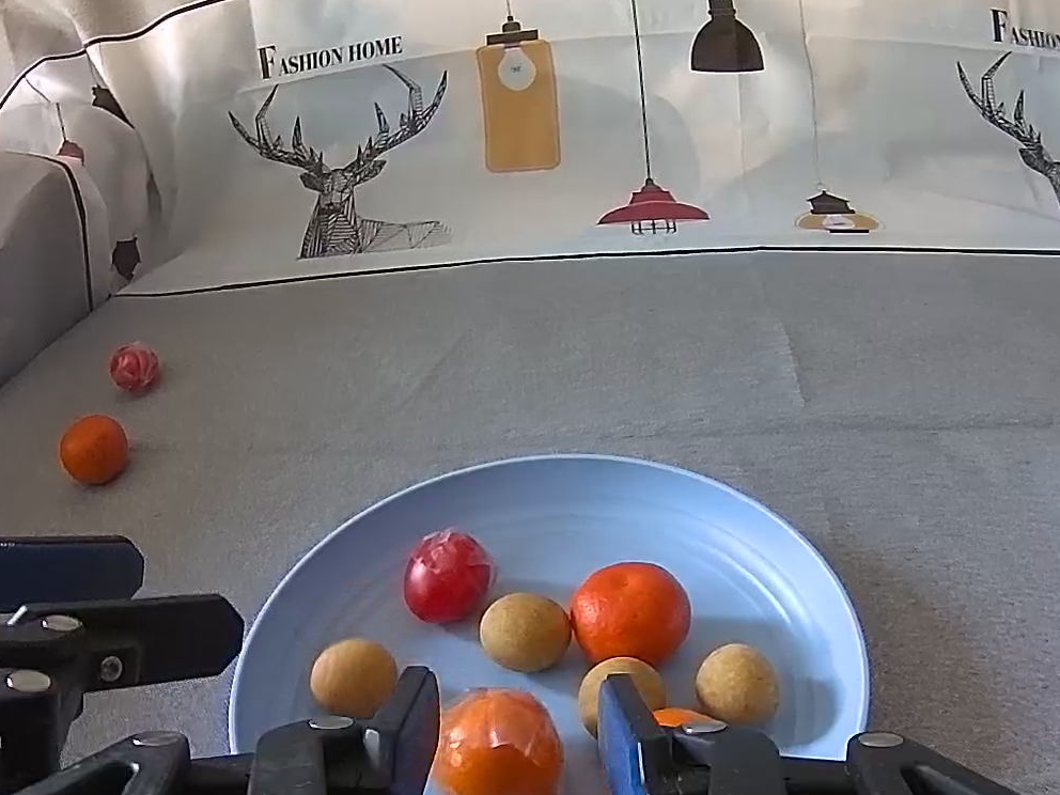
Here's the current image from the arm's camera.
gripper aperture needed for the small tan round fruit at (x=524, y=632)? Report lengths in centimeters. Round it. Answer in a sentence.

The small tan round fruit at (x=524, y=632) is approximately 3 centimeters in width.

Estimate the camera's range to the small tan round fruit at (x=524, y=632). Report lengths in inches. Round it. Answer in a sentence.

Measured from the camera, the small tan round fruit at (x=524, y=632) is 10 inches away.

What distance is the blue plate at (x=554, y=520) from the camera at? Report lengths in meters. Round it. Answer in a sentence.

The blue plate at (x=554, y=520) has a depth from the camera of 0.31 meters.

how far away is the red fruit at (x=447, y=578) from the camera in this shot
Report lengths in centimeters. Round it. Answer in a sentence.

In camera coordinates, the red fruit at (x=447, y=578) has a depth of 28 centimeters.

